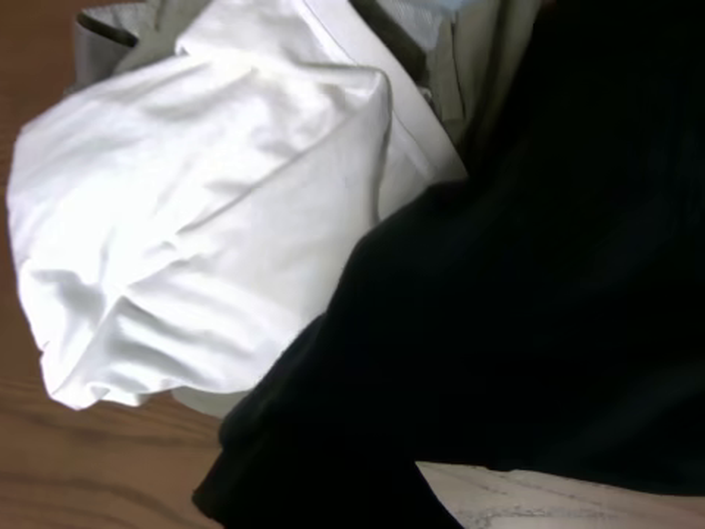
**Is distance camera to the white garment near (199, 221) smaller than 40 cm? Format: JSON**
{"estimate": true}

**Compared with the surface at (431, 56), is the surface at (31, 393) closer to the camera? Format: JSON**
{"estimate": false}

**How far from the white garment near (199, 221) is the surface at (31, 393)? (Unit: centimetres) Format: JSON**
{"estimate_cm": 29.1}

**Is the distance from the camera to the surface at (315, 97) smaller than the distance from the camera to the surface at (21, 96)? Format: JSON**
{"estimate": true}

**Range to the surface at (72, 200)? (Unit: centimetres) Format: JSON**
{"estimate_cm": 24.6}

